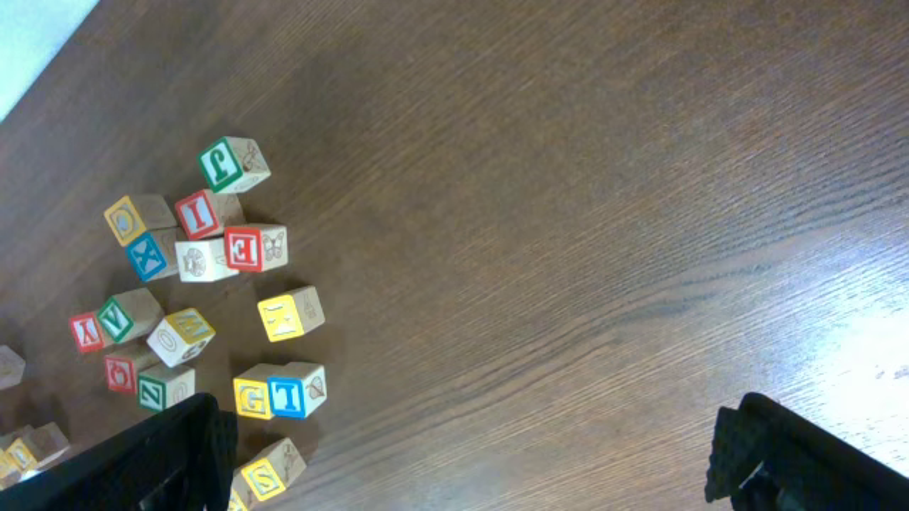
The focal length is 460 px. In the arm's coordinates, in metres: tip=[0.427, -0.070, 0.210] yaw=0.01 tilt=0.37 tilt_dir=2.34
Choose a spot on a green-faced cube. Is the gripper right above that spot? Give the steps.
Green-faced cube: pixel (232, 162)
Where the gripper would land: (538, 257)
Error right in the picture ≈ -0.205 m
Error up in the picture ≈ 0.061 m
Picture right, in the arm's axes = (cos(yaw), sin(yaw)) = (cos(0.01), sin(0.01)) = (1.000, 0.010)
Picture up, in the arm's axes = (-sin(yaw), cos(yaw)) = (-0.010, 1.000)
Move = error right * picture right + error up * picture up = -0.205 * (1.000, 0.010) + 0.061 * (-0.010, 1.000) = (-0.206, 0.059) m
Target = tip + move = (0.427, -0.070) + (-0.206, 0.059) = (0.221, -0.011) m
Length of the move = sqrt((-0.206)^2 + 0.059^2) = 0.214 m
Lined up (within 0.02 m)? 0.214 >= 0.02, so no
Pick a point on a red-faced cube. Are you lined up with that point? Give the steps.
Red-faced cube: pixel (253, 240)
Where the gripper would land: (538, 257)
Error right in the picture ≈ -0.194 m
Error up in the picture ≈ 0.007 m
Picture right, in the arm's axes = (cos(yaw), sin(yaw)) = (cos(0.01), sin(0.01)) = (1.000, 0.010)
Picture up, in the arm's axes = (-sin(yaw), cos(yaw)) = (-0.010, 1.000)
Move = error right * picture right + error up * picture up = -0.194 * (1.000, 0.010) + 0.007 * (-0.010, 1.000) = (-0.194, 0.005) m
Target = tip + move = (0.427, -0.070) + (-0.194, 0.005) = (0.233, -0.065) m
Length of the move = sqrt((-0.194)^2 + 0.005^2) = 0.194 m
Lined up (within 0.02 m)? 0.194 >= 0.02, so no
